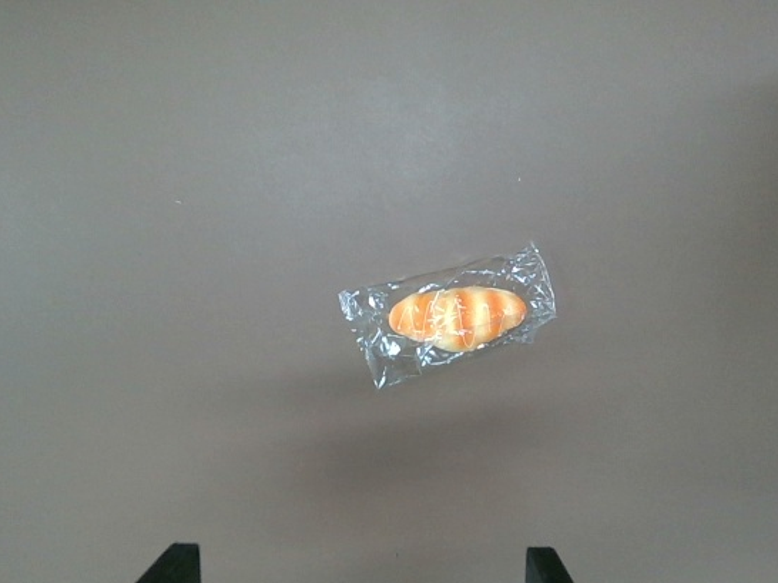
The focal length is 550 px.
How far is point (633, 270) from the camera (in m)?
0.544
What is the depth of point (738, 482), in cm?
58.7
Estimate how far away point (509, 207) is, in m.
0.533
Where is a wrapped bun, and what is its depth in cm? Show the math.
Location: (455, 315)
Opposite edges: (389, 324), (524, 315)
Span in the image = √((524 − 389)² + (324 − 315)²) = 135 px
True span ≈ 13.4 cm
Depth = focal length × true span / span in the image = 550 × 13.4 / 135 = 54.6 cm
